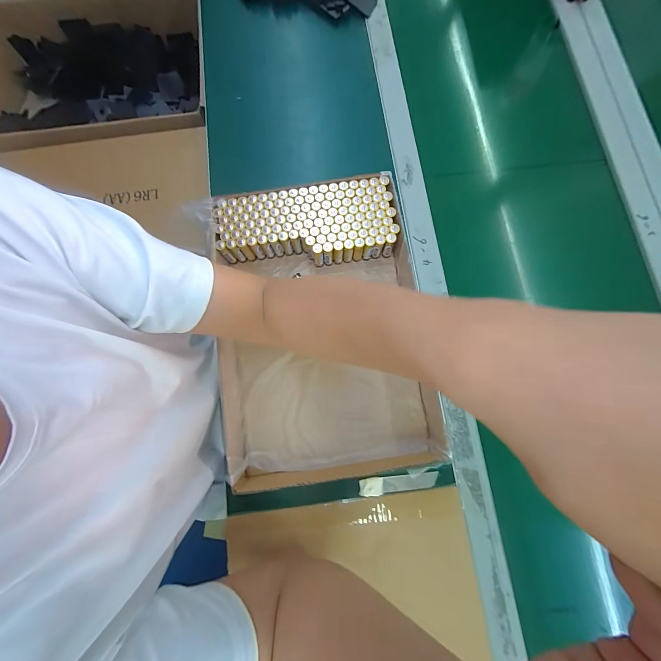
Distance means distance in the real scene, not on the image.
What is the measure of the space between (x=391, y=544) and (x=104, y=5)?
3.787ft

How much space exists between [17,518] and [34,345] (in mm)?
96

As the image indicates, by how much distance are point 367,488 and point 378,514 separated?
0.119ft

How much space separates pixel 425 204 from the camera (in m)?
0.44

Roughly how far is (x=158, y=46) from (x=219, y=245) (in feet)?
2.19

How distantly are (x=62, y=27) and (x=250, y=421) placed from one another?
3.211 ft

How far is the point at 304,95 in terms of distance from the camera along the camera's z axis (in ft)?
1.63

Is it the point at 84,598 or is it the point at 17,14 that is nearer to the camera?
the point at 84,598

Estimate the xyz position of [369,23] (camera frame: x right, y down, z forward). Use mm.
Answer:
(70, -557, 516)

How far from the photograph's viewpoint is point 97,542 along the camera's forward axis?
186mm

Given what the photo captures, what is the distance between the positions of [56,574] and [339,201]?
0.42 metres

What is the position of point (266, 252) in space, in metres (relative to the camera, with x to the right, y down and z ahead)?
(-0.092, -0.112, 0.408)

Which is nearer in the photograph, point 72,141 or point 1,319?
point 1,319

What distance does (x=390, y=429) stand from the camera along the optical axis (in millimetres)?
372

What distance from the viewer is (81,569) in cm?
17.3

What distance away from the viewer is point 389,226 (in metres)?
0.38

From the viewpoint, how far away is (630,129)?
58.1 cm

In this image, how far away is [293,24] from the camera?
52.6cm

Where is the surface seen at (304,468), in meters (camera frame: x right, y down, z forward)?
(-0.032, 0.176, 0.362)

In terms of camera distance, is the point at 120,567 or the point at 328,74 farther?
the point at 328,74

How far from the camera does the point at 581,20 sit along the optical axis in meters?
0.54

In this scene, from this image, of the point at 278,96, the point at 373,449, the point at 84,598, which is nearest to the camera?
the point at 84,598

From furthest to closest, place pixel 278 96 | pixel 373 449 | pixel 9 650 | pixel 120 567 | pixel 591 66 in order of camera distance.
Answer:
1. pixel 591 66
2. pixel 278 96
3. pixel 373 449
4. pixel 120 567
5. pixel 9 650
